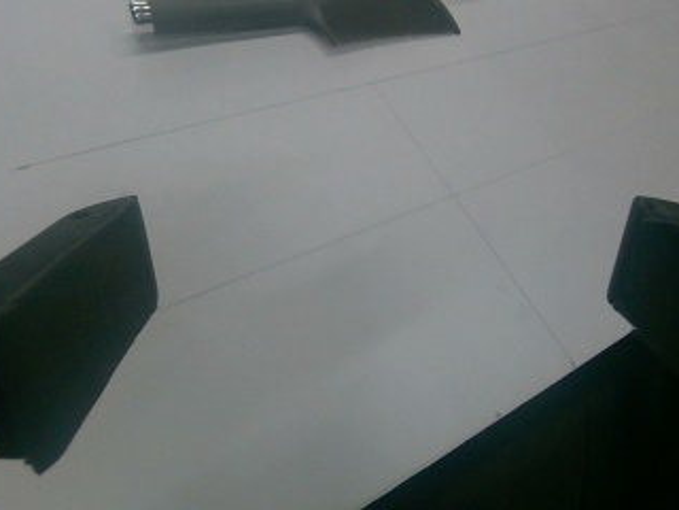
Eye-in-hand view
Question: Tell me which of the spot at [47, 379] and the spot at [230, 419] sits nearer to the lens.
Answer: The spot at [47, 379].

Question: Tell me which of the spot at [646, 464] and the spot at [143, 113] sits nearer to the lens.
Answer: The spot at [646, 464].

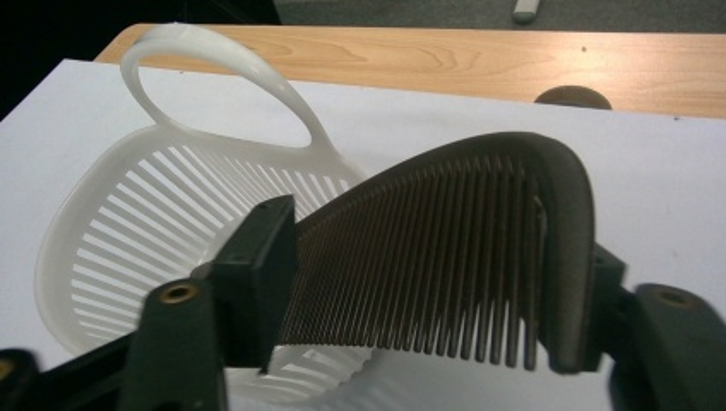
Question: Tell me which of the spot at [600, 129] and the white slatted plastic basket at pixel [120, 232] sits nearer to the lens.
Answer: The white slatted plastic basket at pixel [120, 232].

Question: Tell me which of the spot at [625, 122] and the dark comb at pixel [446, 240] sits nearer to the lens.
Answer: The dark comb at pixel [446, 240].

